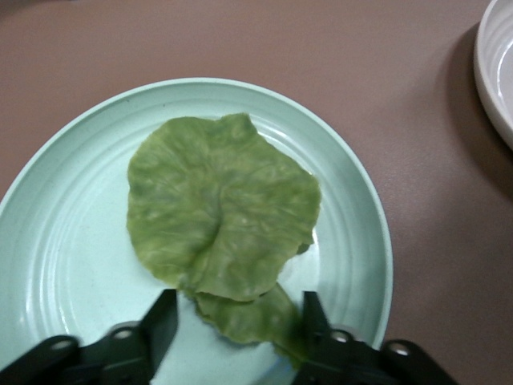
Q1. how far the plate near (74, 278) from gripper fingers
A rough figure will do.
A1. 9 centimeters

